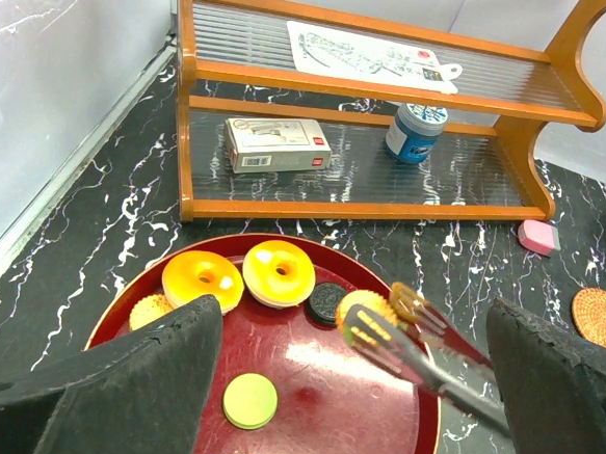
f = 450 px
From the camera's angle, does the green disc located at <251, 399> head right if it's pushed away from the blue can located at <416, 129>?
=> no
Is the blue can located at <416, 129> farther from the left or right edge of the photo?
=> left
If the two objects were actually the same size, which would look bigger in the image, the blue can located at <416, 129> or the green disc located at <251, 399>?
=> the green disc
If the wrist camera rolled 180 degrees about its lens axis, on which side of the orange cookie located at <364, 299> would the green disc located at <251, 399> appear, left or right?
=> right
